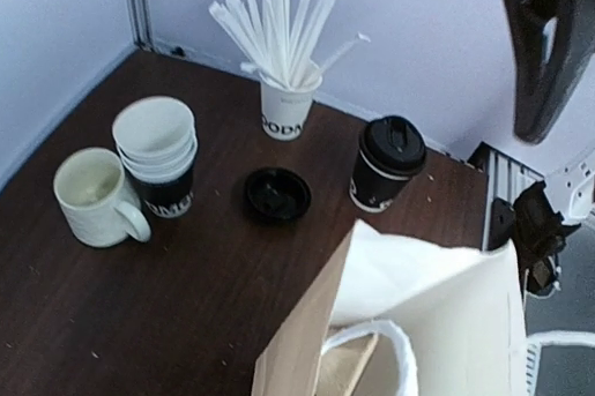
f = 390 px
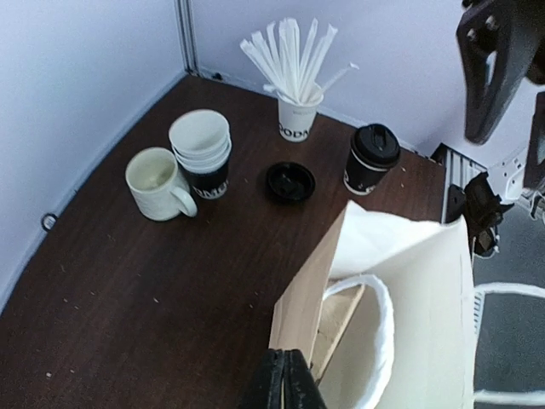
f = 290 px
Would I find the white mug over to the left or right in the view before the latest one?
Left.
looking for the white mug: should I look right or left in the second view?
Left.
